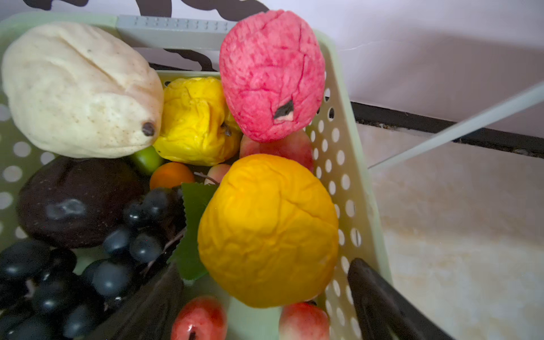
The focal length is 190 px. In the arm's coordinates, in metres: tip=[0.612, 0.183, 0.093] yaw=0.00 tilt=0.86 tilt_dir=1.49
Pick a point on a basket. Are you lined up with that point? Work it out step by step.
Basket: pixel (340, 167)
Where the gripper would land if it went straight down: (254, 260)
Error right in the image ≈ 0.049 m
Error up in the image ≈ 0.053 m
Image right, in the arm's axes = (cos(yaw), sin(yaw)) = (cos(0.00), sin(0.00)) = (1.000, 0.000)
Image up, in the arm's axes = (-sin(yaw), cos(yaw)) = (0.000, 1.000)
Move = error right · image right + error up · image up = 0.049 · (1.000, 0.000) + 0.053 · (0.000, 1.000) = (0.049, 0.053) m
New position = tip + move = (0.612, 0.183) + (0.049, 0.053) = (0.661, 0.236) m
Distance to move = √(0.049² + 0.053²) = 0.072 m
Lined up (within 0.02 m)? 0.072 ≥ 0.02, so no
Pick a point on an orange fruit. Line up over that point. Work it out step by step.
Orange fruit: pixel (172, 174)
Where the gripper would land if it went straight down: (254, 260)
Error right in the image ≈ -0.064 m
Error up in the image ≈ 0.058 m
Image right, in the arm's axes = (cos(yaw), sin(yaw)) = (cos(0.00), sin(0.00)) = (1.000, 0.000)
Image up, in the arm's axes = (-sin(yaw), cos(yaw)) = (0.000, 1.000)
Move = error right · image right + error up · image up = -0.064 · (1.000, 0.000) + 0.058 · (0.000, 1.000) = (-0.064, 0.058) m
New position = tip + move = (0.612, 0.183) + (-0.064, 0.058) = (0.548, 0.241) m
Distance to move = √((-0.064)² + 0.058²) = 0.086 m
Lined up before the move (within 0.02 m)? 0.086 ≥ 0.02, so no
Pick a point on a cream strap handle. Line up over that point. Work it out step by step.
Cream strap handle: pixel (478, 122)
Where the gripper would land if it went straight down: (254, 260)
Error right in the image ≈ 0.107 m
Error up in the image ≈ 0.064 m
Image right, in the arm's axes = (cos(yaw), sin(yaw)) = (cos(0.00), sin(0.00)) = (1.000, 0.000)
Image up, in the arm's axes = (-sin(yaw), cos(yaw)) = (0.000, 1.000)
Move = error right · image right + error up · image up = 0.107 · (1.000, 0.000) + 0.064 · (0.000, 1.000) = (0.107, 0.064) m
New position = tip + move = (0.612, 0.183) + (0.107, 0.064) = (0.719, 0.247) m
Distance to move = √(0.107² + 0.064²) = 0.125 m
Lined up before the move (within 0.02 m)? 0.125 ≥ 0.02, so no
